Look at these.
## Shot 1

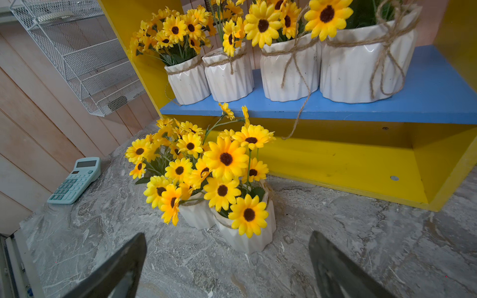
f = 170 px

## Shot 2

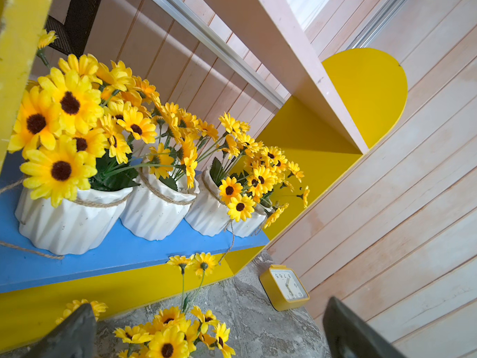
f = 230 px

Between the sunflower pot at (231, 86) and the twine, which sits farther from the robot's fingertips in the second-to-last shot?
the sunflower pot

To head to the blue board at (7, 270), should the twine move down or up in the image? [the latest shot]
down

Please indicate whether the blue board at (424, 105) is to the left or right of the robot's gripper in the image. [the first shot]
right

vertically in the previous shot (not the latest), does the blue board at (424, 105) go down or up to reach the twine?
up

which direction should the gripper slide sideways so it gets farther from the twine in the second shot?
right

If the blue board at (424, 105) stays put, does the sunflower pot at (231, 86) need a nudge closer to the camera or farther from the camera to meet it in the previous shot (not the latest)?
closer

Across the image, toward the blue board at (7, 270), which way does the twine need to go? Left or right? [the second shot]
left

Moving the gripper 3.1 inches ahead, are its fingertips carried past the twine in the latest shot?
no

